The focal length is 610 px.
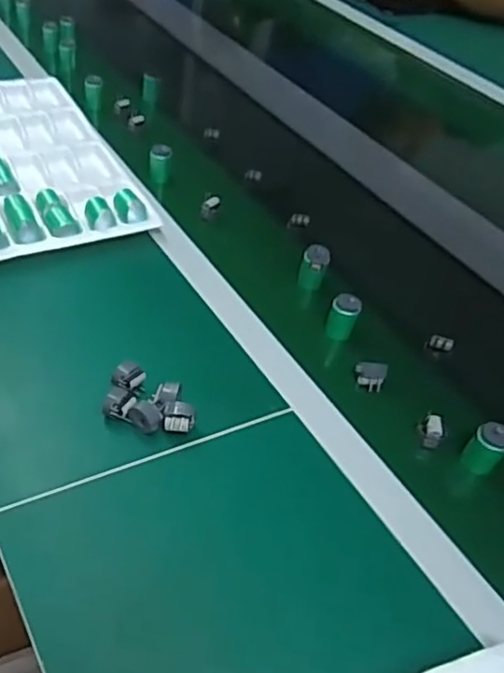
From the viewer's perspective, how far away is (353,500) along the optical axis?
0.537 meters

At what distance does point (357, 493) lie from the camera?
1.768ft

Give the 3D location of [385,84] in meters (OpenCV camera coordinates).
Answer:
(0.298, -0.588, 1.780)

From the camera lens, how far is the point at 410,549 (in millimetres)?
508

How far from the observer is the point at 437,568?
1.631ft

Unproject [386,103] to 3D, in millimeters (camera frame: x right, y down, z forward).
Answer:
(304, -547, 1787)

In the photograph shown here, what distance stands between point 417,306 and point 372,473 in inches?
19.62

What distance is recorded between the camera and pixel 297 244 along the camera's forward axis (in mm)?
831

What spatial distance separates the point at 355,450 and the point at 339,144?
75.0 centimetres

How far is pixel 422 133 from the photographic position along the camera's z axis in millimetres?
1761

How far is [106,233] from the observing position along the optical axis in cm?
74.1

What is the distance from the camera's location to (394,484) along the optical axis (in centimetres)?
54.6

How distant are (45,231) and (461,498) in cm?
52.6

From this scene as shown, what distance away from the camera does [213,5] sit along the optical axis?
195.2cm

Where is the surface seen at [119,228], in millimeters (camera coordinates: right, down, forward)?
(-166, -119, 752)
